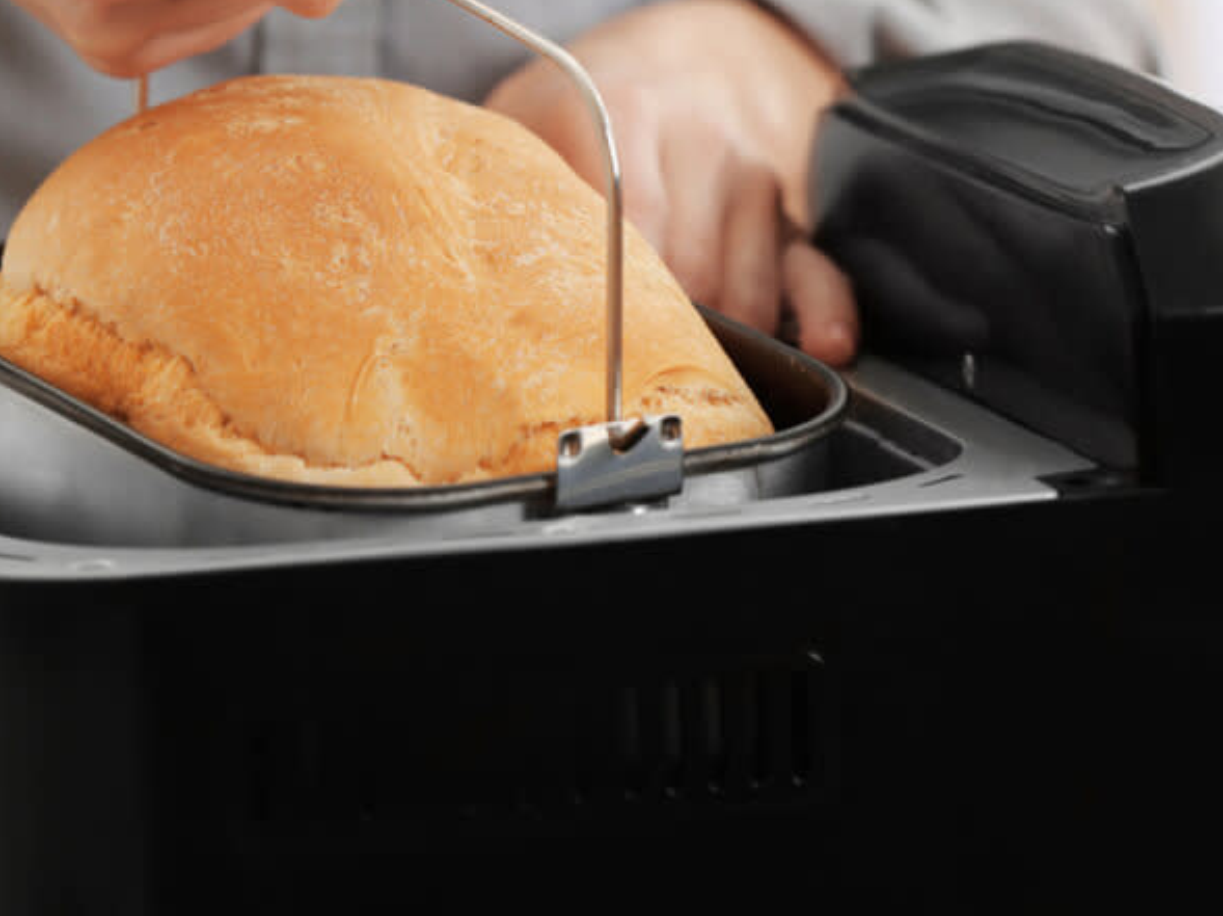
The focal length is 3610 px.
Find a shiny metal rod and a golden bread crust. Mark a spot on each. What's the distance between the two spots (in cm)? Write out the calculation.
Shiny metal rod: pixel (599, 117), depth ≈ 72.1 cm
Golden bread crust: pixel (341, 291), depth ≈ 72.4 cm
Difference in the image plane ≈ 6.3 cm
Depth difference = 72.4 - 72.1 = 0.3 cm
Distance = sqrt(difference in the image plane^2 + depth difference^2) = sqrt(6.3^2 + 0.3^2) = 6.3 cm
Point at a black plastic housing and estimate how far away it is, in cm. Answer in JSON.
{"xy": [1128, 271], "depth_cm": 72.8}
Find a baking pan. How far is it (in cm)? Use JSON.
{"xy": [196, 503], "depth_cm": 69.0}
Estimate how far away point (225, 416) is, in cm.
71.3
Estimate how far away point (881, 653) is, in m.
0.688
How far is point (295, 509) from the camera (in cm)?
68.3
